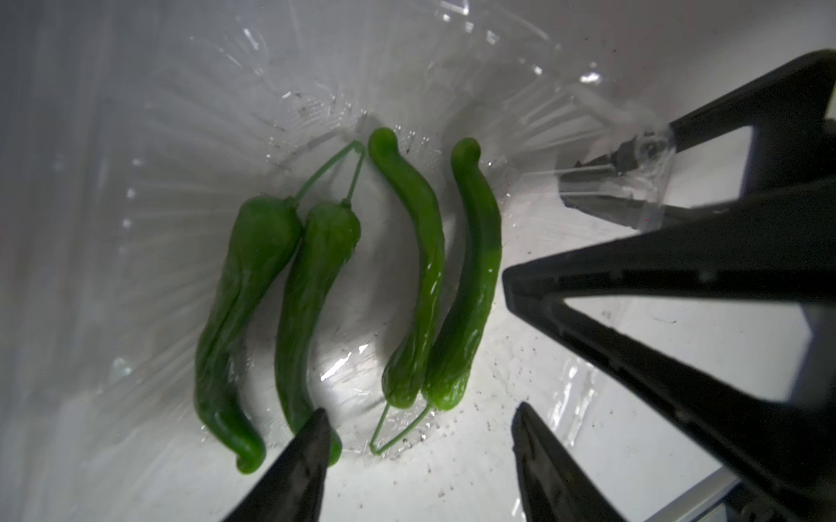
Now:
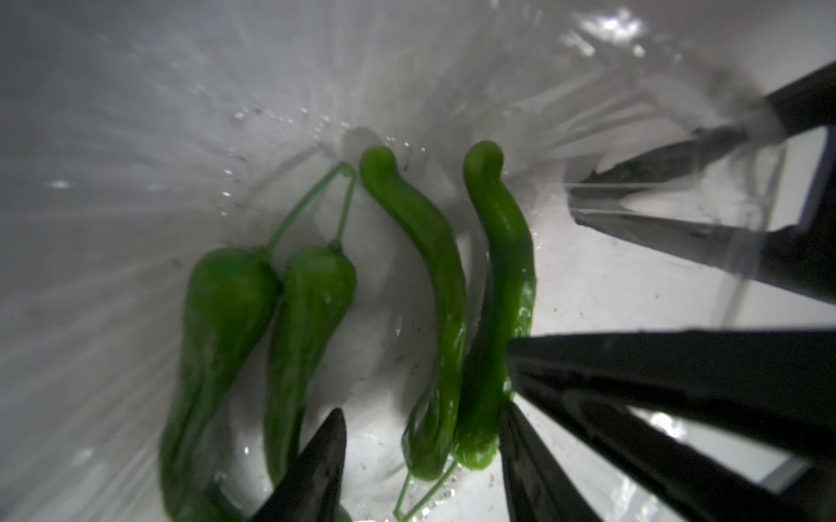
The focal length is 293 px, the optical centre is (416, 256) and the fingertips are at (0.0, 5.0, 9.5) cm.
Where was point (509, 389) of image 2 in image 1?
[478, 334]
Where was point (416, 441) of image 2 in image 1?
[394, 372]
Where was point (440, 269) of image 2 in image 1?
[423, 224]
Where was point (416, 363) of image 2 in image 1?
[400, 314]
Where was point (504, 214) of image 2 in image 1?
[483, 191]
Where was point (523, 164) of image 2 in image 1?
[502, 156]
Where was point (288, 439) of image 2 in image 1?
[301, 347]
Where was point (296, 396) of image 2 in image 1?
[311, 311]
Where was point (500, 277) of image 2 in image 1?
[476, 245]
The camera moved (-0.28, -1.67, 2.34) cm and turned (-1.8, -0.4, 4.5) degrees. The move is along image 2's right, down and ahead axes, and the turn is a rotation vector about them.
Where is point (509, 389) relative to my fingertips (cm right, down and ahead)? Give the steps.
Same point in image 1: (478, 334)
Lens distortion: small
Without the rotation = (478, 334) rotated by (1.8, 0.4, -4.5) degrees = (485, 319)
Disparity in y = 319 - 389 = -70 px
Pixels from centre = 319 - 256 = 63 px
Depth = (focal length * move down - pixels from centre * move ahead) / disparity = (293 * (-1.67) - 63 * 2.34) / (-70) = (-489.31 - 147.42) / (-70) = -636.73 / (-70) = 9.1 cm
Right of the camera ≈ 2.9 cm
Down from the camera ≈ 3.9 cm
From the fingertips = (right, down, depth) - fingertips = (2.9, 3.9, 9.1) - (0.0, 5.0, 9.5) = (2.9, -1.1, -0.4) cm
Between the fingers? maybe
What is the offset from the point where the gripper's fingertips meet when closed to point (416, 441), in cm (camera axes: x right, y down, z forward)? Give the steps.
Same point in image 1: (394, 372)
Lens distortion: small
Without the rotation = (394, 372) rotated by (1.8, 0.4, -4.5) degrees = (405, 363)
Disparity in y = 363 - 441 = -78 px
Pixels from centre = 363 - 256 = 107 px
Depth = (focal length * move down - pixels from centre * move ahead) / disparity = (293 * (-1.67) - 107 * 2.34) / (-78) = (-489.31 - 250.38) / (-78) = -739.69 / (-78) = 9.5 cm
Right of the camera ≈ 0.0 cm
Down from the camera ≈ 5.6 cm
From the fingertips = (right, down, depth) - fingertips = (0.0, 5.6, 9.5) - (0.0, 5.0, 9.5) = (0.0, 0.6, 0.0) cm
Between the fingers? yes
